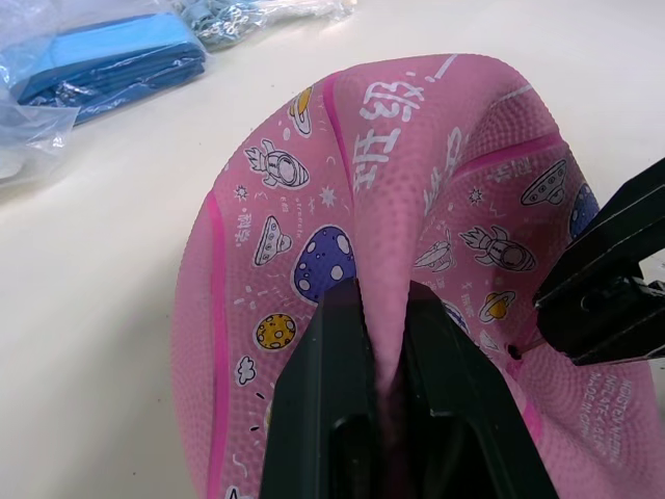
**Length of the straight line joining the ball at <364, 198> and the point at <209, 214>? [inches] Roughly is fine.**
I get 3 inches.

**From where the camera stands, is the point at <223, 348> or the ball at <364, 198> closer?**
That's the ball at <364, 198>.

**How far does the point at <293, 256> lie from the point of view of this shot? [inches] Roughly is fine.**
About 5 inches from the camera.

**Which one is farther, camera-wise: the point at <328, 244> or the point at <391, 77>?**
The point at <328, 244> sits farther back.

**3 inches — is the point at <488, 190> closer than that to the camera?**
no

